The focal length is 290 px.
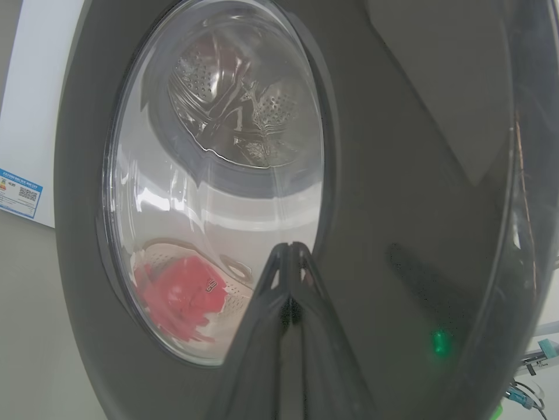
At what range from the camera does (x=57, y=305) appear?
576 mm

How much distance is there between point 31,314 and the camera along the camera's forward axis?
0.539 meters

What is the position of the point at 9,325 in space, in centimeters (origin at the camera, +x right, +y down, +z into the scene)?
(-48.7, 20.8, 50.8)

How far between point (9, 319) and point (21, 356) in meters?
0.074

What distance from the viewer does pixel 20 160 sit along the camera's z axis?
422 millimetres

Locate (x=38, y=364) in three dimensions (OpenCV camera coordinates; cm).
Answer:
(-42.8, 27.4, 50.1)

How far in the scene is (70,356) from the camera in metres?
0.539

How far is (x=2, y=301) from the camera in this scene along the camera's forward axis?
0.522m

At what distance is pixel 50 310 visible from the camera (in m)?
0.565

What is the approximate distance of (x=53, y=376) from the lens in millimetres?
505

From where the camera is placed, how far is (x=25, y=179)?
43.8 centimetres

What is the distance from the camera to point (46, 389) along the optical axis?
1.600ft

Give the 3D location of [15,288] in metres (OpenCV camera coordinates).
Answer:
(-0.510, 0.152, 0.547)
